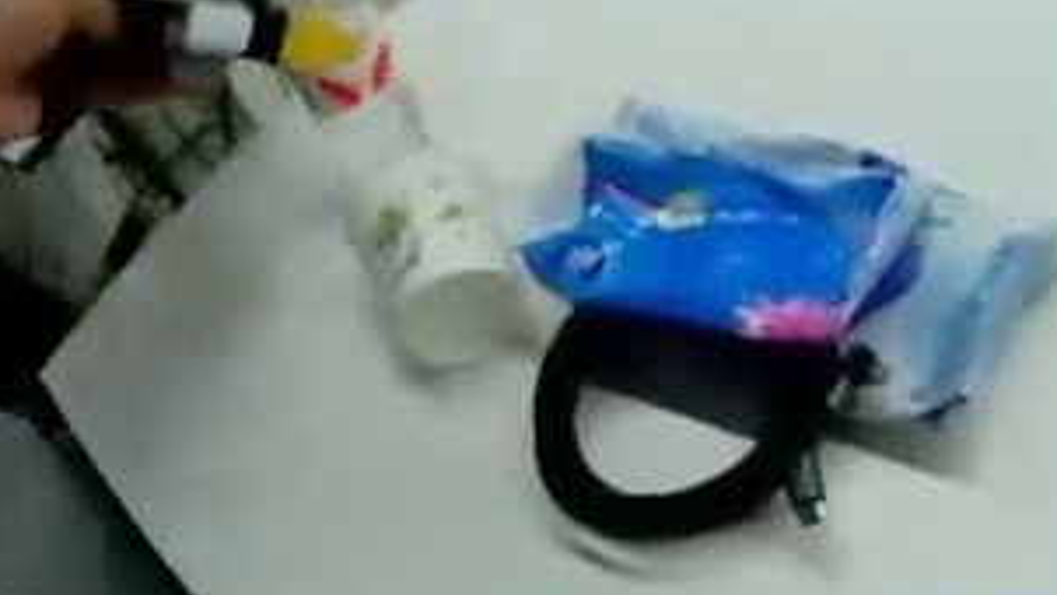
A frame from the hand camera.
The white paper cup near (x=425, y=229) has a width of 0.056 m.
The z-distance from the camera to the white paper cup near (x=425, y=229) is 0.305 m.
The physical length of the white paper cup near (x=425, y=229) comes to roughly 0.099 m.
